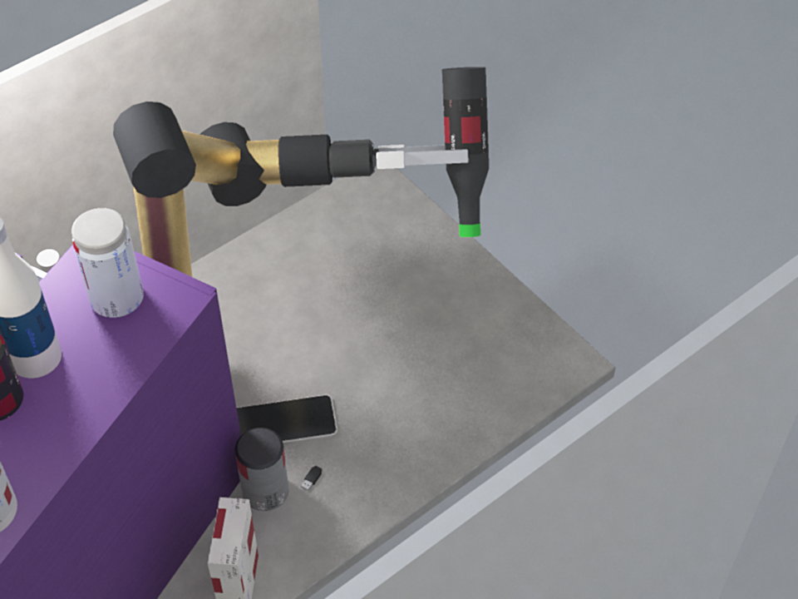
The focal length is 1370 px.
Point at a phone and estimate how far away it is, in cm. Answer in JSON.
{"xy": [293, 418], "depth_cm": 202.0}
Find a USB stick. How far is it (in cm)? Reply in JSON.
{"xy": [312, 477], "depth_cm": 195.9}
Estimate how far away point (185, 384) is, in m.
1.665
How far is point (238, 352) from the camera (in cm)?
210.3
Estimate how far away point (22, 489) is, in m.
1.477
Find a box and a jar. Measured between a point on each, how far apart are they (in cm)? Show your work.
Box: at (233, 551), depth ≈ 172.3 cm
Jar: at (107, 262), depth ≈ 153.3 cm
Gap across the image ≈ 37.6 cm
Depth gap = 172.3 − 153.3 = 19.0 cm
Straight-line distance = √(gap across the image² + depth gap²) = √(37.6² + 19.0²) = 42.1 cm
